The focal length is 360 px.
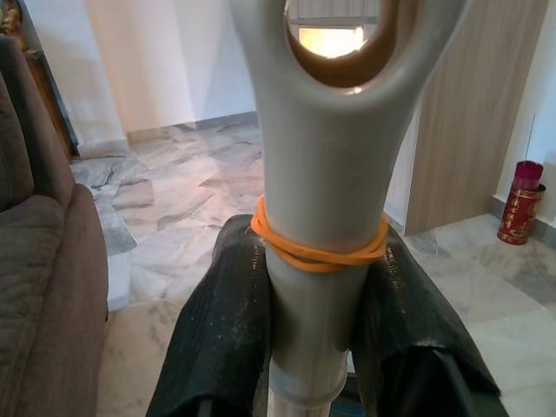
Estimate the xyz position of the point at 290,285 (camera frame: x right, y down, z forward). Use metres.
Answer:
(0.002, 0.014, 0.066)

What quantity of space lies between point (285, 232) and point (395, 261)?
23 mm

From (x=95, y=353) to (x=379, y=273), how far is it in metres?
0.950

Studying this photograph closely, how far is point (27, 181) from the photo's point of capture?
83.0 centimetres

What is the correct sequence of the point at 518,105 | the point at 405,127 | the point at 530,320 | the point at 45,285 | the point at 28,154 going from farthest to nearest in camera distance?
the point at 518,105
the point at 530,320
the point at 28,154
the point at 45,285
the point at 405,127

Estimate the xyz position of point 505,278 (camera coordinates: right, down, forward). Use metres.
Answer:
(0.788, 0.247, 1.232)

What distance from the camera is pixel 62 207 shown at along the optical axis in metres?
0.884

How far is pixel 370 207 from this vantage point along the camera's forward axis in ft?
0.196

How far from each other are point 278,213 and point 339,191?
0.012 metres

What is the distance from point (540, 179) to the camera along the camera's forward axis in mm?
1343

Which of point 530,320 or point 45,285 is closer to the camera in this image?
point 45,285

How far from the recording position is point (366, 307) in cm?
6.8

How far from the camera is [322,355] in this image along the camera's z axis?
79mm

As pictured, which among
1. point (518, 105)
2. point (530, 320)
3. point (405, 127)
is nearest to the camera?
point (405, 127)

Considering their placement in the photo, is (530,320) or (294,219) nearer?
(294,219)

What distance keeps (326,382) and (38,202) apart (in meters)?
0.941

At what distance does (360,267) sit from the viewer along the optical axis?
65mm

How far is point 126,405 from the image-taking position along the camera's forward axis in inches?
36.11

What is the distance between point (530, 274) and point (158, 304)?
1.310 meters

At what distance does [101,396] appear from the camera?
3.098 ft

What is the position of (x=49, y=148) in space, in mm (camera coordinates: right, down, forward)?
(-582, -151, 893)

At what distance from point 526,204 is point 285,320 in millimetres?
1527

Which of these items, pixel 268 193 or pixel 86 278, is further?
pixel 86 278
